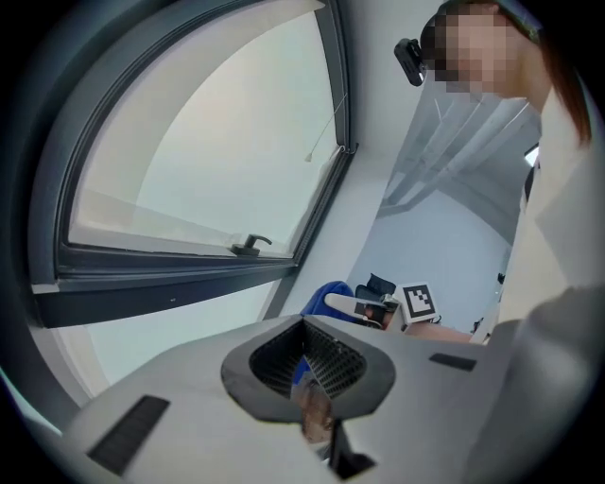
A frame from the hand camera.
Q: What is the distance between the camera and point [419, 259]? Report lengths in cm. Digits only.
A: 150.5
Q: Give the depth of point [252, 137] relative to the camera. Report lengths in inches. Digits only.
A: 10.8
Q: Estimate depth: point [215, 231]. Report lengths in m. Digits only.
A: 0.307
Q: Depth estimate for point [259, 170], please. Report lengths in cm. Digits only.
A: 34.8
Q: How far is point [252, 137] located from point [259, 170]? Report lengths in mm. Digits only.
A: 89
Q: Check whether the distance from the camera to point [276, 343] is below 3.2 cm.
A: no
